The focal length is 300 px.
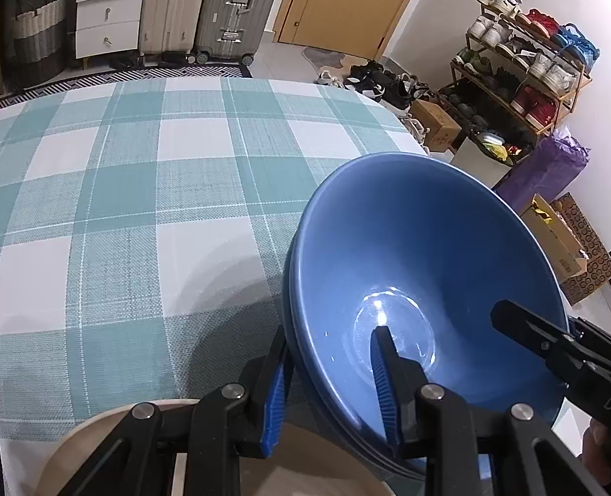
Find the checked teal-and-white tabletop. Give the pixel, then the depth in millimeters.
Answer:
(109, 193), 238 millimeters

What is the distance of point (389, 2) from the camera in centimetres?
190.4

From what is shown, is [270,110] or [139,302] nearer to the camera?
[139,302]

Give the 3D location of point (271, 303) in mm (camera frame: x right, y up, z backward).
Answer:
(-26, -42, -228)

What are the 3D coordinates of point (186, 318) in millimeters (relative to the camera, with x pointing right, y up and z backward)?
(-85, -49, -200)

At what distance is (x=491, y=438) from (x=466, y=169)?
154.2 cm

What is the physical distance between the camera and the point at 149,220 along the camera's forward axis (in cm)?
23.6

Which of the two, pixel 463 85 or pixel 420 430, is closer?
pixel 420 430

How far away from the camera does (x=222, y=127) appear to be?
33.8cm

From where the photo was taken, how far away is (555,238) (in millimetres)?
958

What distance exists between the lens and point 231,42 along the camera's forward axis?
147.4 cm

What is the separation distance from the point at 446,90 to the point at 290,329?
2.225m

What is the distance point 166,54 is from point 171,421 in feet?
6.304

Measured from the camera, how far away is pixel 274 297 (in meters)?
0.231

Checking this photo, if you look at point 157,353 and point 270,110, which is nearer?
point 157,353

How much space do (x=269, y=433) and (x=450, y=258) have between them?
17.8 cm

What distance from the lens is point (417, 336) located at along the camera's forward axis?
0.635 feet

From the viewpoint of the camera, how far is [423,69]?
6.948ft
